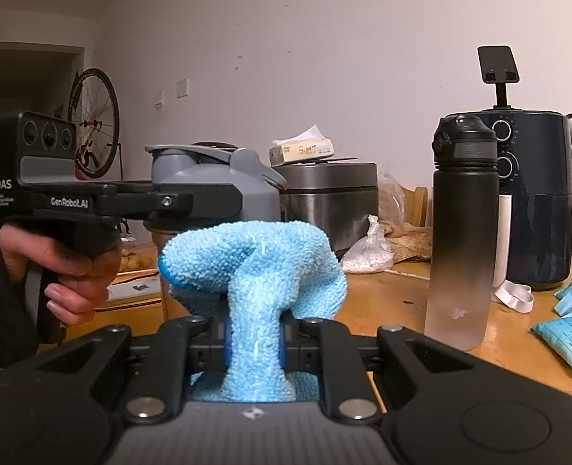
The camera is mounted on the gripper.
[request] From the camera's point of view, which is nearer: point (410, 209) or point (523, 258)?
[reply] point (523, 258)
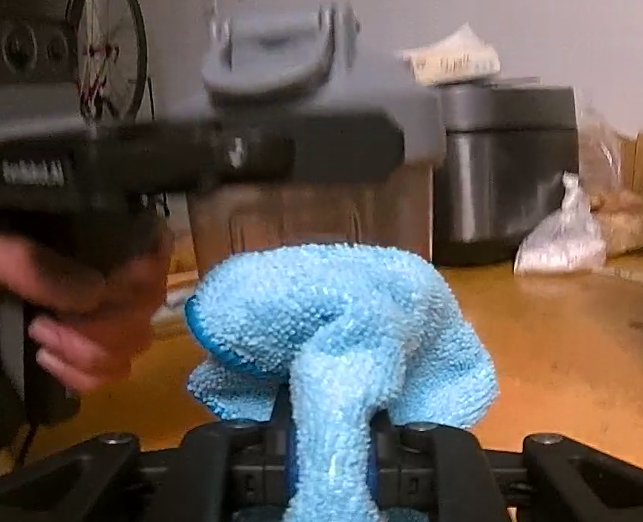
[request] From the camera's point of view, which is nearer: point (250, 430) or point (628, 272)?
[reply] point (250, 430)
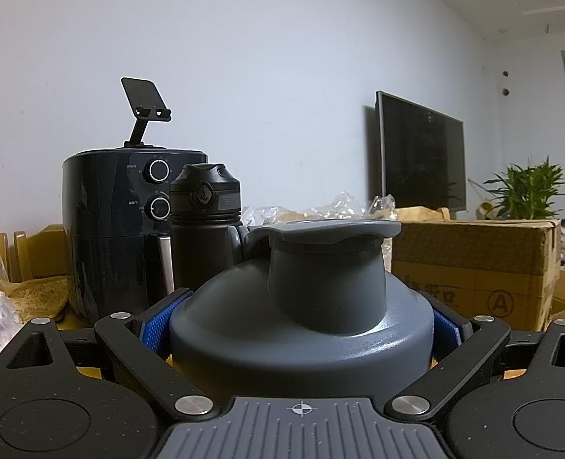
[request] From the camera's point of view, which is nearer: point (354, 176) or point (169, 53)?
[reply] point (169, 53)
